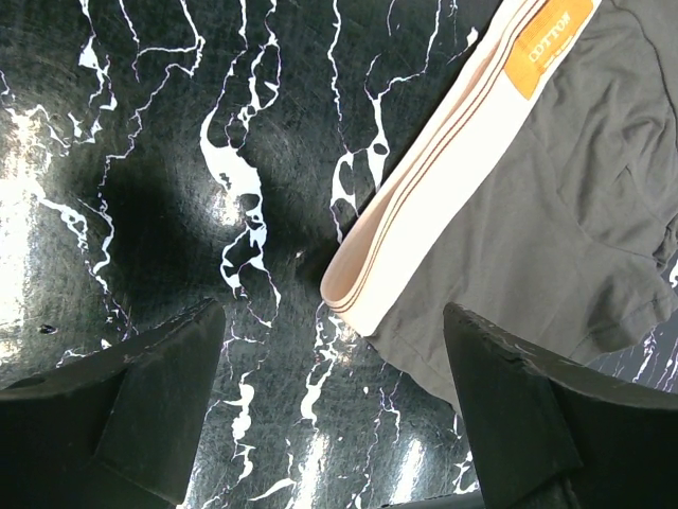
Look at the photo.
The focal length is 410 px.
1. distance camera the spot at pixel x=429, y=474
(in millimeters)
~258 millimeters
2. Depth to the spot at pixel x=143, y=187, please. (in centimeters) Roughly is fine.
~14 centimeters
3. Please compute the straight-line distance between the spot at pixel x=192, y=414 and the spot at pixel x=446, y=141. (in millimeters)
~153 millimeters
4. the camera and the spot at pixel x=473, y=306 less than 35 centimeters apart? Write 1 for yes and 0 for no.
1
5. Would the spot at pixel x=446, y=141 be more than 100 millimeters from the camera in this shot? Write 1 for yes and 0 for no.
1
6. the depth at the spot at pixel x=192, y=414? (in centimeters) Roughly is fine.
~12 centimeters
